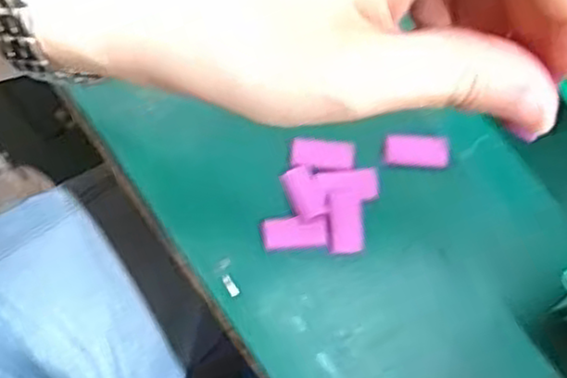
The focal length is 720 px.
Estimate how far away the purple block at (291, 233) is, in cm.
29.2
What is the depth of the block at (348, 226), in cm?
29.2
